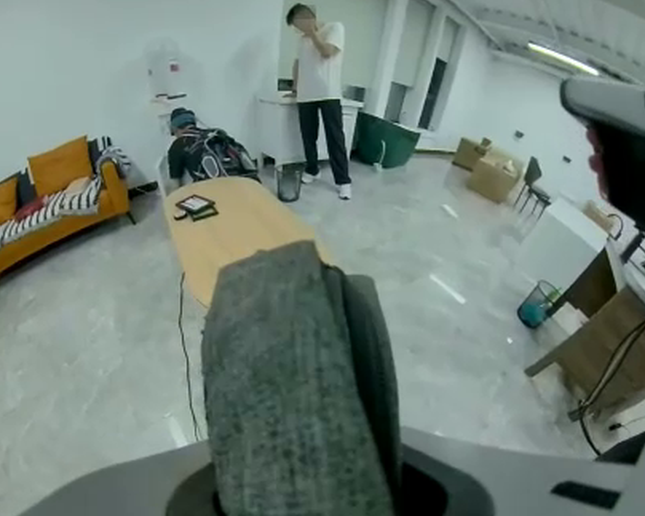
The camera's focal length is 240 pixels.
Relative to the camera, the point at (486, 347) sits at a depth of 1.13 meters.
From the lens, the point at (352, 248) is about 1.65 meters away.
Measured from the camera, the point at (441, 138) is 4.44 meters away.
The actual distance between the point at (299, 111) and the point at (126, 218) is close to 1.73 meters.
Between the point at (192, 146) and the point at (126, 218), the object deeper in the scene is the point at (126, 218).
The point at (299, 111) sits 2.10 meters from the camera.
